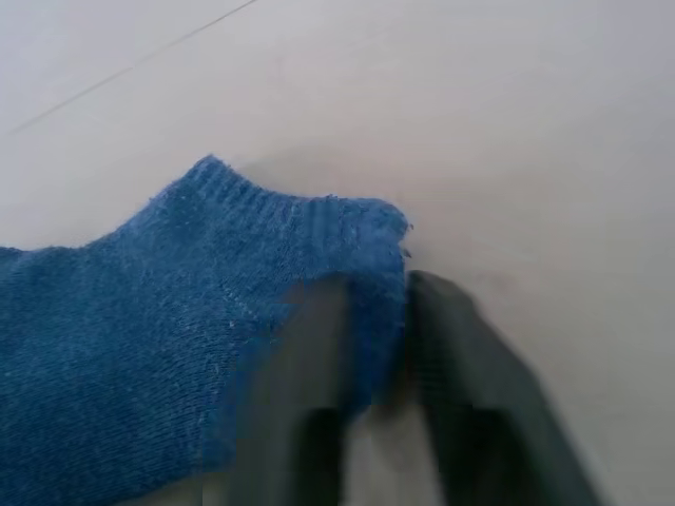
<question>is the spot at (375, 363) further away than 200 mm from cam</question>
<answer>No</answer>
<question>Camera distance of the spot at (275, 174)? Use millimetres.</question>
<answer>129 mm or so.</answer>
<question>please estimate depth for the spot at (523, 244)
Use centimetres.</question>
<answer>10.1 cm.</answer>
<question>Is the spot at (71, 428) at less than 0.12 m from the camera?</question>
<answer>Yes</answer>
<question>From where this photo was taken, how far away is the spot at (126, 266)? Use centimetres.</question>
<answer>Maybe 11.9 cm.</answer>
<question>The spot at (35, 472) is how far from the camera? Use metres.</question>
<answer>Roughly 0.091 m.</answer>
